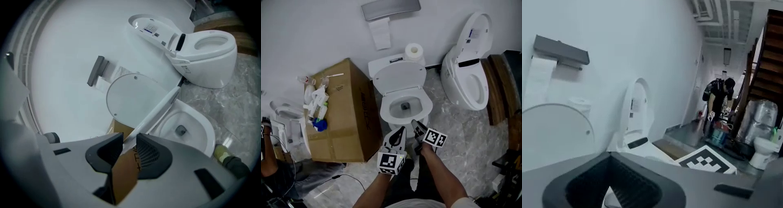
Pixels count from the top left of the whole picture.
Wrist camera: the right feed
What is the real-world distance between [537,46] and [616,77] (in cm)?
56.9

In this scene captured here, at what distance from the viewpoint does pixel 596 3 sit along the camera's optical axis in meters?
0.510

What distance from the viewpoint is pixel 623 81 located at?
89.1cm

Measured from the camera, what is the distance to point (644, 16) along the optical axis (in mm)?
890

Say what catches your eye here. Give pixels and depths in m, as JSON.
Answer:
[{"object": "lid", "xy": [547, 140], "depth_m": 0.270}]

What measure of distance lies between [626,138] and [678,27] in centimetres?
155.4

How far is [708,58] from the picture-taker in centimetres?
369.0

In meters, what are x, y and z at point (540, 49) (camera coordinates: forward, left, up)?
(0.295, 0.437, 0.228)

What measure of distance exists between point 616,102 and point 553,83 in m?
0.502

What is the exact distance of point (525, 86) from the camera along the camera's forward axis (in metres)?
0.327

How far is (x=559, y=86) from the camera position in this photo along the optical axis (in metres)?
0.483

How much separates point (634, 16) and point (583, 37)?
1.626 ft

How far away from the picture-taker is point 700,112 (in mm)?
4467

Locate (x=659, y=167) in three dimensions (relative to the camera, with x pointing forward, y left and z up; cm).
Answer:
(8.9, -0.7, -4.9)

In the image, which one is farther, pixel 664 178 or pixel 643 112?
pixel 643 112

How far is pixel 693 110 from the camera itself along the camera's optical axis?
337.2 centimetres

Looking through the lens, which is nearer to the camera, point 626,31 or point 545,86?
point 545,86

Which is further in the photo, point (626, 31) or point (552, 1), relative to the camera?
point (626, 31)
